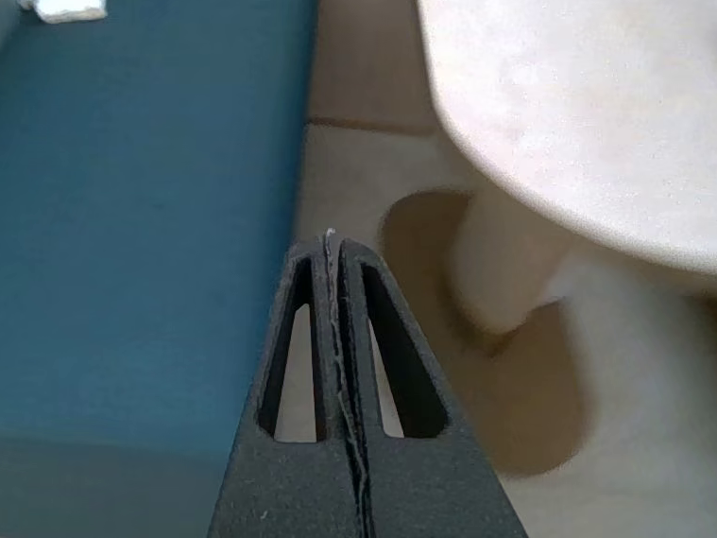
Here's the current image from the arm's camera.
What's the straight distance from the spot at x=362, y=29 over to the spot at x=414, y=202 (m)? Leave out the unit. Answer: 0.453
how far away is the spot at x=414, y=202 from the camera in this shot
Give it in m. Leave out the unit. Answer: 1.545
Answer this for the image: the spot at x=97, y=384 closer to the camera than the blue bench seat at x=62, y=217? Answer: Yes
